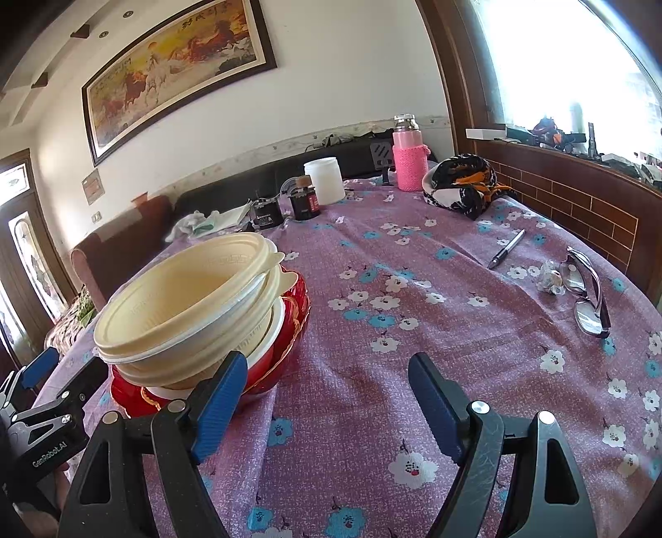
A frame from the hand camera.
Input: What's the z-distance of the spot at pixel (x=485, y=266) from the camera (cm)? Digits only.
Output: 25.1
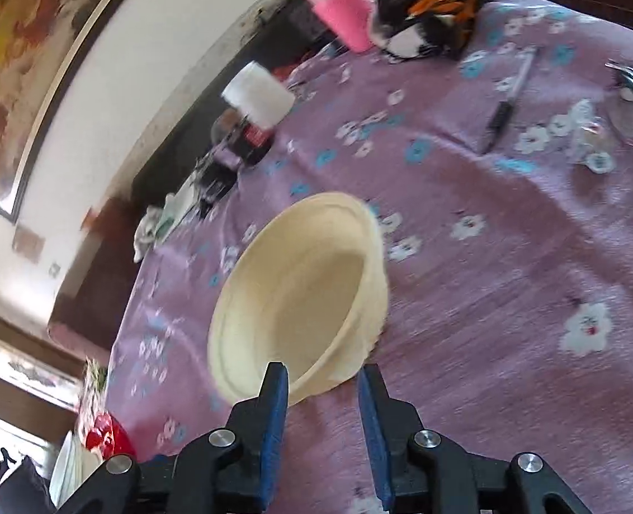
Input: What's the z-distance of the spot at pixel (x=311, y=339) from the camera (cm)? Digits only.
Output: 22.0
